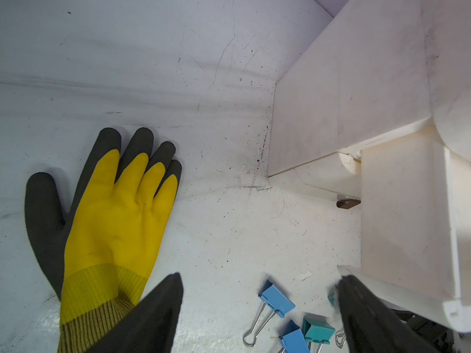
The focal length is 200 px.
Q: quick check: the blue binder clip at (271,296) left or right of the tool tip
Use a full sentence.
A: From the hand's current position, the blue binder clip at (271,296) is to the right.
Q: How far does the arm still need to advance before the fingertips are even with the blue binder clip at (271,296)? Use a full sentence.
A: The blue binder clip at (271,296) lies ahead of the gripper tips, along the gripper axis, by 11.9 centimetres.
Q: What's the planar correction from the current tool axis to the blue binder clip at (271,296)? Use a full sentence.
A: The in-plane displacement from the gripper axis to the blue binder clip at (271,296) amounts to 1.0 centimetres right and 18.9 centimetres down.
